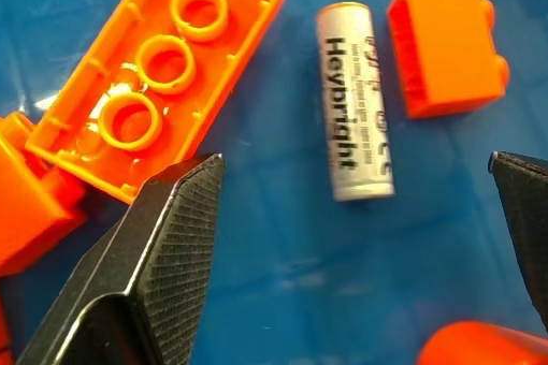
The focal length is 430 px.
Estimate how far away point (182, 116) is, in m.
0.10
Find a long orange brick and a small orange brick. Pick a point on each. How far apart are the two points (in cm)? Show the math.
Long orange brick: at (161, 77), depth ≈ 10.3 cm
Small orange brick: at (445, 45), depth ≈ 10.3 cm
Offset across the image ≈ 6.9 cm
Depth offset = 10.3 - 10.3 = 0.0 cm
Total distance = sqrt(offset across the image^2 + depth offset^2) = sqrt(6.9^2 + 0.0^2) = 6.9 cm
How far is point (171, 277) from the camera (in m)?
0.07
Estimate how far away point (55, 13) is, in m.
0.12
